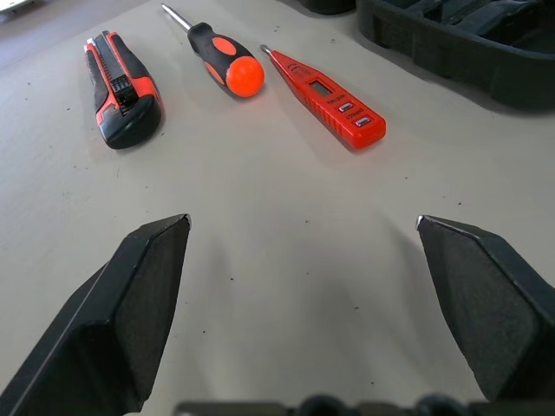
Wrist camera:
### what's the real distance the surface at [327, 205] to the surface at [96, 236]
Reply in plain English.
I'd say 4.1 inches.

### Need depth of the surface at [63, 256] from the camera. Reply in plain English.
Depth: 5.9 inches.

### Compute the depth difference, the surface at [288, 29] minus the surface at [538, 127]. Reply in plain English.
Roughly 3.7 inches farther from the camera.

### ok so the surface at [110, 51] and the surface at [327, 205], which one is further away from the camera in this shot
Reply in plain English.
That would be the surface at [110, 51].

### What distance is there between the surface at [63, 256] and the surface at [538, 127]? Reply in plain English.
My estimate is 8.3 inches.

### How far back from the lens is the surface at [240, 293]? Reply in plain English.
Roughly 4.7 inches from the viewpoint.

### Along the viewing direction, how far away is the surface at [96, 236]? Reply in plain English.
6.0 inches or so.

